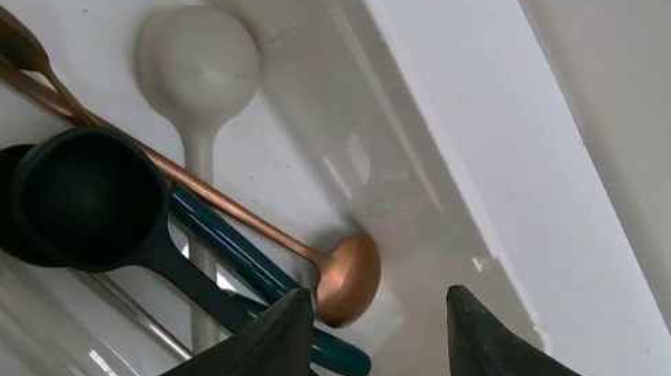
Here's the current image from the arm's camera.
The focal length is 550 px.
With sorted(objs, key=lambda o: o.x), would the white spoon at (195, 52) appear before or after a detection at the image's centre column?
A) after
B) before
B

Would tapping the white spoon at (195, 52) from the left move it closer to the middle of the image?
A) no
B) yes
B

